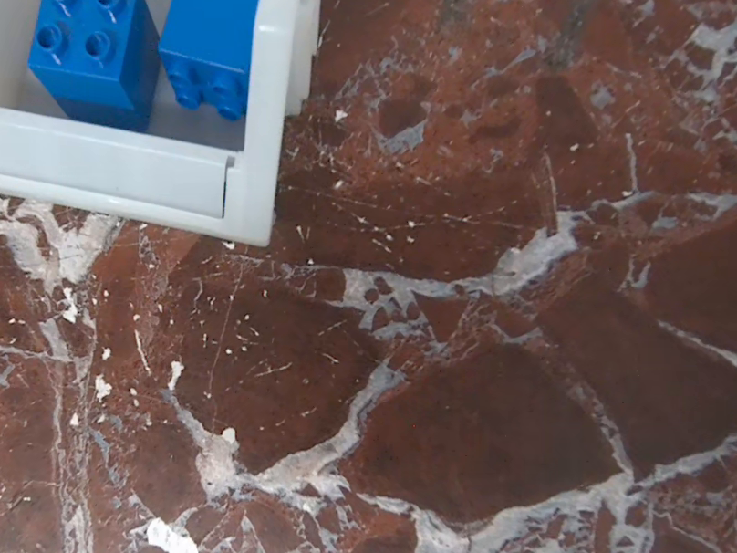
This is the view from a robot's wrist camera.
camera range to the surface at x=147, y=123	227mm
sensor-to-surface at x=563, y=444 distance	228mm
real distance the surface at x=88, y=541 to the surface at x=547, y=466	165mm
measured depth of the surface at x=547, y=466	226mm
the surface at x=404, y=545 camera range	216mm
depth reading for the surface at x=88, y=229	223mm
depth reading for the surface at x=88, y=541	203mm
